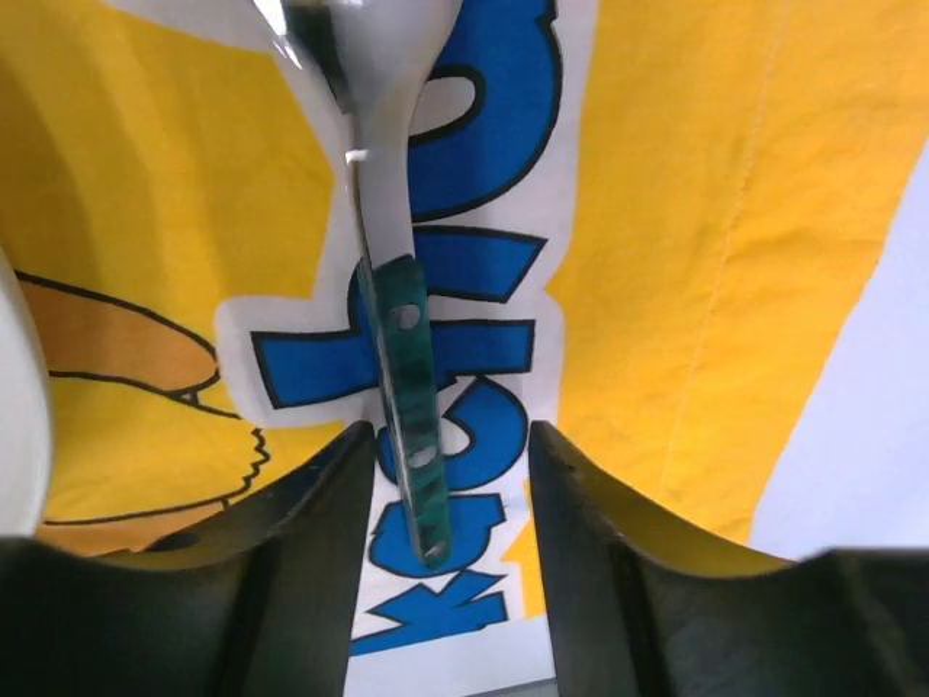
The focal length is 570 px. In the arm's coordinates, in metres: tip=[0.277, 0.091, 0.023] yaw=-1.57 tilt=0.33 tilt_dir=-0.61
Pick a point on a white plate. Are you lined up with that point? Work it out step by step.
White plate: pixel (23, 378)
Where the gripper would land: (445, 412)
Offset right in the picture: about -0.079 m
Offset up in the picture: about 0.040 m
Picture right, in the arm's axes = (cos(yaw), sin(yaw)) = (cos(-1.57), sin(-1.57)) = (0.001, -1.000)
Picture up, in the arm's axes = (-sin(yaw), cos(yaw)) = (1.000, 0.001)
Move = offset right * picture right + offset up * picture up = -0.079 * (0.001, -1.000) + 0.040 * (1.000, 0.001) = (0.040, 0.079) m
Target = tip + move = (0.277, 0.091) + (0.040, 0.079) = (0.317, 0.170) m
Distance to move = sqrt(0.040^2 + 0.079^2) = 0.089 m
Lined up (within 0.02 m)? 0.089 >= 0.02, so no
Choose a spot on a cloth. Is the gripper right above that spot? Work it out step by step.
Cloth: pixel (669, 196)
Where the gripper would land: (445, 412)
Offset right in the picture: about 0.051 m
Offset up in the picture: about 0.058 m
Picture right, in the arm's axes = (cos(yaw), sin(yaw)) = (cos(-1.57), sin(-1.57)) = (0.001, -1.000)
Picture up, in the arm's axes = (-sin(yaw), cos(yaw)) = (1.000, 0.001)
Move = offset right * picture right + offset up * picture up = 0.051 * (0.001, -1.000) + 0.058 * (1.000, 0.001) = (0.058, -0.051) m
Target = tip + move = (0.277, 0.091) + (0.058, -0.051) = (0.335, 0.040) m
Distance to move = sqrt(0.058^2 + (-0.051)^2) = 0.077 m
Lined up (within 0.02 m)? 0.077 >= 0.02, so no
